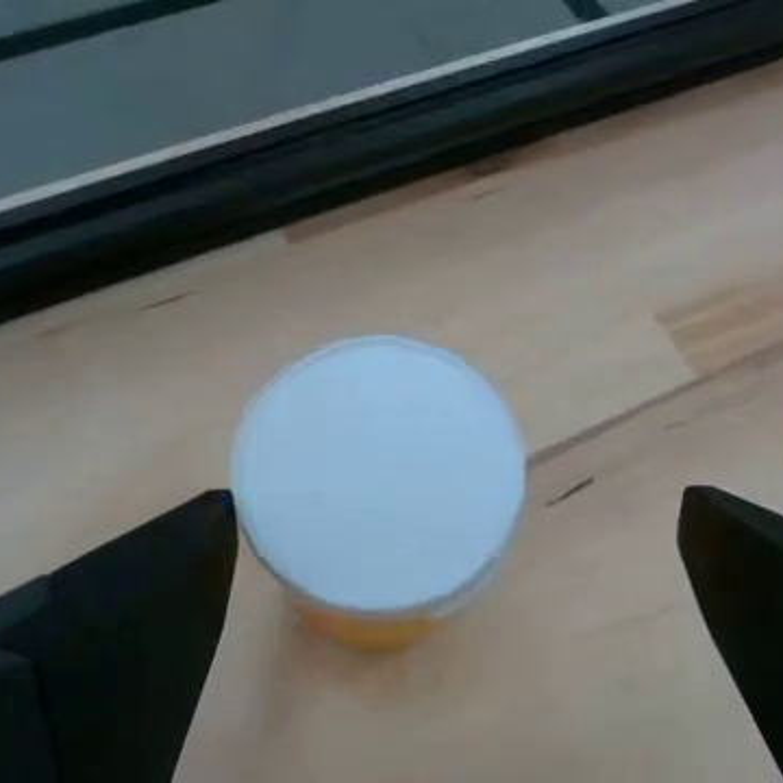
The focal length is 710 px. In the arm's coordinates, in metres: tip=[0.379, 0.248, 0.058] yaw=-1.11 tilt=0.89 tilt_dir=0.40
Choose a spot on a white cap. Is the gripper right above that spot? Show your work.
White cap: at (379, 490)
Going straight down, the gripper lands at: (466, 521)
Gap right in the image: about -0.014 m
Gap up in the image: about 0.004 m
Image right, in the arm's axes = (cos(yaw), sin(yaw)) = (cos(-1.11), sin(-1.11)) = (0.445, -0.896)
Image up, in the arm's axes = (-sin(yaw), cos(yaw)) = (0.896, 0.445)
Move = gap right * image right + gap up * image up = -0.014 * (0.445, -0.896) + 0.004 * (0.896, 0.445) = (-0.003, 0.014) m
Target = tip + move = (0.379, 0.248) + (-0.003, 0.014) = (0.376, 0.262) m
Distance to move = sqrt((-0.003)^2 + 0.014^2) = 0.014 m
Lined up (within 0.02 m)? 0.014 < 0.02, so yes
